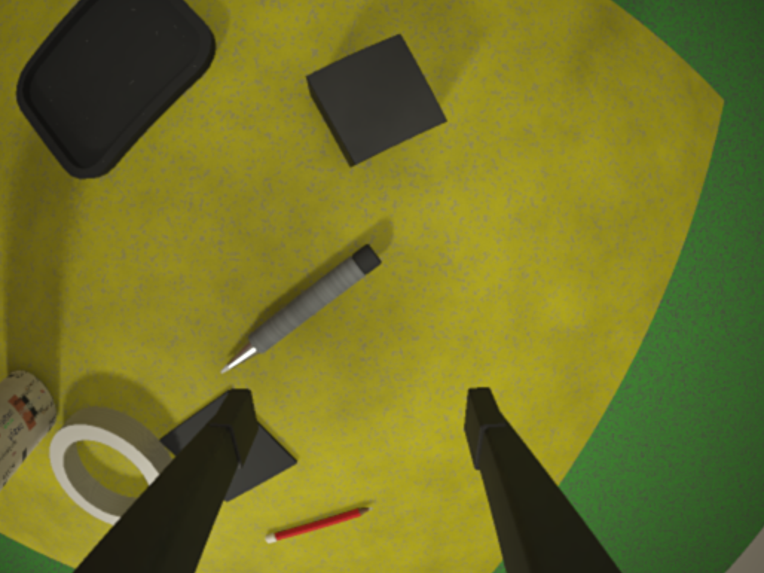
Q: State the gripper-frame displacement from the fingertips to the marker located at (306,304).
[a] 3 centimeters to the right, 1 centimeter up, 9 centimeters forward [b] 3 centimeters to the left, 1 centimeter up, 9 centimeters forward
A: [b] 3 centimeters to the left, 1 centimeter up, 9 centimeters forward
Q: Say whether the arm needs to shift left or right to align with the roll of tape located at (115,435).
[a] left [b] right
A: [a] left
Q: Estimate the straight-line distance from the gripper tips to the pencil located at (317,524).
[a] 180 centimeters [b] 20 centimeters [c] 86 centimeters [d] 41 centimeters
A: [b] 20 centimeters
